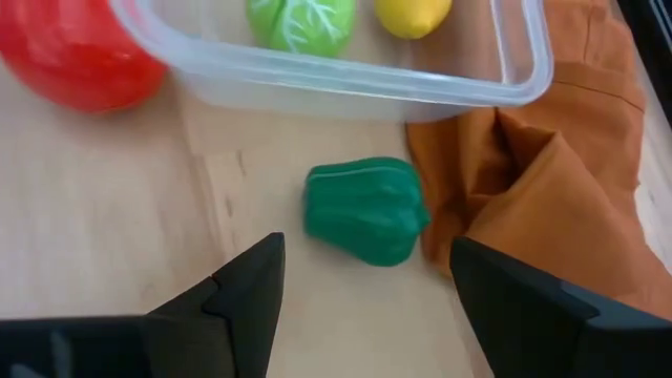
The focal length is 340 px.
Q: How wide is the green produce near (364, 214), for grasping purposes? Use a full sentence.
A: To grasp the green produce near (364, 214), the gripper must open about 5.3 cm.
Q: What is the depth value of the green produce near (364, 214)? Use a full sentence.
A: Seen from the camera, the green produce near (364, 214) lies at a depth of 14.0 cm.
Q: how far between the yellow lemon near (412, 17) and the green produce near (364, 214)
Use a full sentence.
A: The real-world distance between the yellow lemon near (412, 17) and the green produce near (364, 214) is approximately 11.1 cm.
